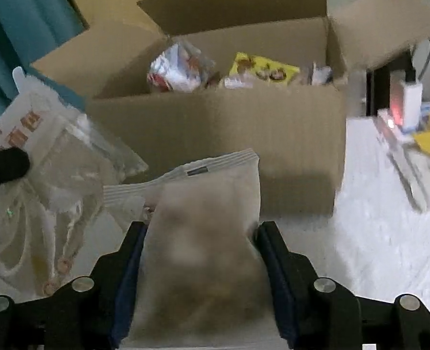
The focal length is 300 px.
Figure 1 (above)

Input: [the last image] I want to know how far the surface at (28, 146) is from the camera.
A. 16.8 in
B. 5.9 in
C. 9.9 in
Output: B. 5.9 in
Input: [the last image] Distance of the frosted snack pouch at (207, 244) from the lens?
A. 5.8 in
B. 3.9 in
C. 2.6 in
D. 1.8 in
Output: B. 3.9 in
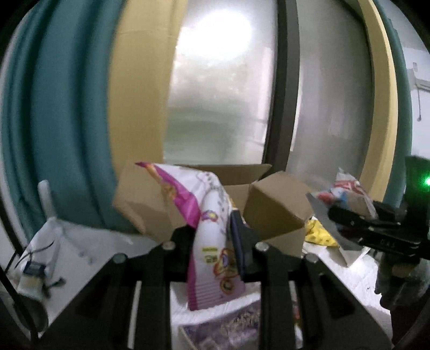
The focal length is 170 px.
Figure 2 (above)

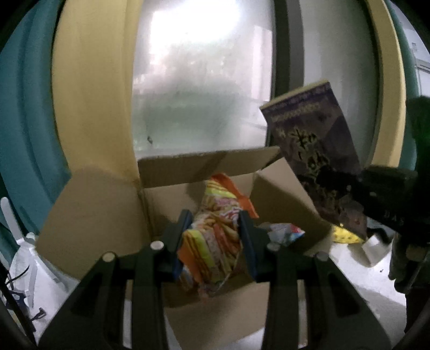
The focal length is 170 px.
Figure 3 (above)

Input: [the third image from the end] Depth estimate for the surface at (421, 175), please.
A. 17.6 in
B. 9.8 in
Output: B. 9.8 in
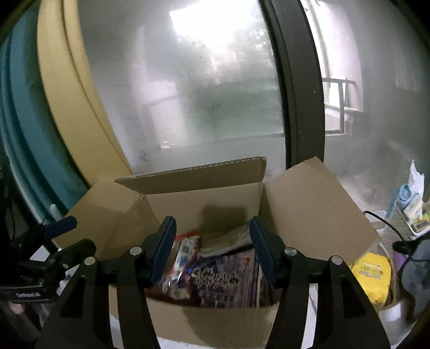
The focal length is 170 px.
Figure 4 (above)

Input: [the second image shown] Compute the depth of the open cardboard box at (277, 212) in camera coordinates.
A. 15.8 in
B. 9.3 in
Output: A. 15.8 in
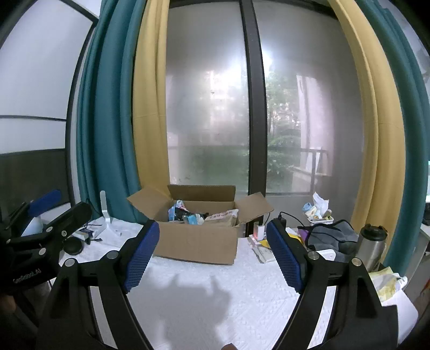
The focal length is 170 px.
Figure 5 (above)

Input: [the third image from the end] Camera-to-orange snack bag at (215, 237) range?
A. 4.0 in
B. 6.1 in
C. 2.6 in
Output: A. 4.0 in
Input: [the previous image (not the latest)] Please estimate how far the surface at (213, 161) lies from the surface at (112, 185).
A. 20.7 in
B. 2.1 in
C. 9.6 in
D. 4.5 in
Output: C. 9.6 in
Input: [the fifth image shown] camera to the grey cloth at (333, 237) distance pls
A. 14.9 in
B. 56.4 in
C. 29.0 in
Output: A. 14.9 in
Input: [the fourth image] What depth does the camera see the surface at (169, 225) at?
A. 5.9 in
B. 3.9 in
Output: B. 3.9 in
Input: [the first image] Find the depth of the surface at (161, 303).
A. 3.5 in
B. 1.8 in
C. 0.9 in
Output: A. 3.5 in
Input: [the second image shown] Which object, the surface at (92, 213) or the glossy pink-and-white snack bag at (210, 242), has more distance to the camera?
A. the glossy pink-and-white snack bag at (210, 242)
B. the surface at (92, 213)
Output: B. the surface at (92, 213)
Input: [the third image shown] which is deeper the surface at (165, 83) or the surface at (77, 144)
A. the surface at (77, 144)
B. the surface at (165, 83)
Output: B. the surface at (165, 83)
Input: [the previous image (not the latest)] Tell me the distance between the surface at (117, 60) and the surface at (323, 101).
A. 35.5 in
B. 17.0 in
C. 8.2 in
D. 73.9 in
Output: B. 17.0 in
